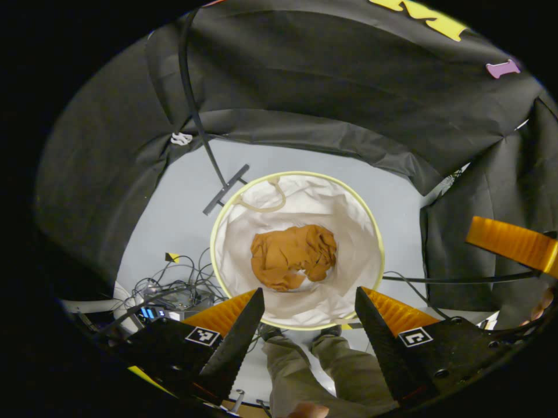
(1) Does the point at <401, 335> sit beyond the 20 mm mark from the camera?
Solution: Yep
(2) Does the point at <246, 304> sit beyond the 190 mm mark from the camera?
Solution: Nope
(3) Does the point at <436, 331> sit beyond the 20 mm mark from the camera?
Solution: Yep
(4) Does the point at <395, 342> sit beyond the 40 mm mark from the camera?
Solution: Yep
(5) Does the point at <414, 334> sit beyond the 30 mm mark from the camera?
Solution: Yep
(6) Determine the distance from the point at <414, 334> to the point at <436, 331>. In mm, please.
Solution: 12 mm
